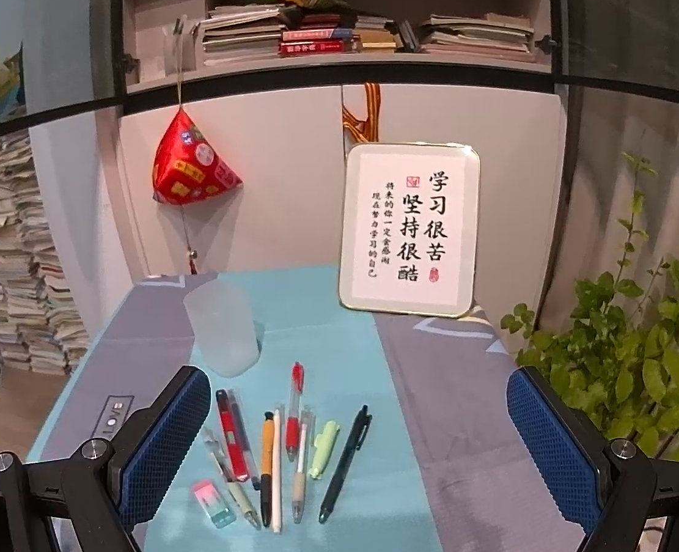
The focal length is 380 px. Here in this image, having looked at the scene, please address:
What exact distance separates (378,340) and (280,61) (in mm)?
595

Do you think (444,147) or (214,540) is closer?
(214,540)

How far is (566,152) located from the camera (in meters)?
0.787

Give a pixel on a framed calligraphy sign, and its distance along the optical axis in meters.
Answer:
(409, 230), 0.515 meters

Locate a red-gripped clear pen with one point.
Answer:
(293,416)

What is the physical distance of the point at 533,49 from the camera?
0.741 meters

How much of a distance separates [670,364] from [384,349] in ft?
1.583

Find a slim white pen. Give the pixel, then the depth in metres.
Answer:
[276, 474], 0.307 metres

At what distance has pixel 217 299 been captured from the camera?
0.444 meters

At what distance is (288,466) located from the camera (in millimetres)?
321

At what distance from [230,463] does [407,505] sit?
0.170 m

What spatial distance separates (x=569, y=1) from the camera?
575 millimetres

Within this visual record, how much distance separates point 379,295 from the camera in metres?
0.532

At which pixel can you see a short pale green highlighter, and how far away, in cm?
[324,450], 32.7 cm

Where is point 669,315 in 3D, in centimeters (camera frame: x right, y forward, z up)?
(55.2, 45.0, -7.3)

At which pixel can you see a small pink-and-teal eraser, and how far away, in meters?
(214, 503), 0.273 meters

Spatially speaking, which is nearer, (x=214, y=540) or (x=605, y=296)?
(x=214, y=540)

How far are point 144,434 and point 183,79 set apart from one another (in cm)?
82.9

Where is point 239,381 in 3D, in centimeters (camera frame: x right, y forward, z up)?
(-11.9, 42.6, -12.5)

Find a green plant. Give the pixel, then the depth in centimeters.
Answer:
(638,358), 50.9 centimeters

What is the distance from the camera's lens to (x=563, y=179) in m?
0.825

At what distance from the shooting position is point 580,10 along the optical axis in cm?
56.7

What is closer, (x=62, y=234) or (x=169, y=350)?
(x=169, y=350)
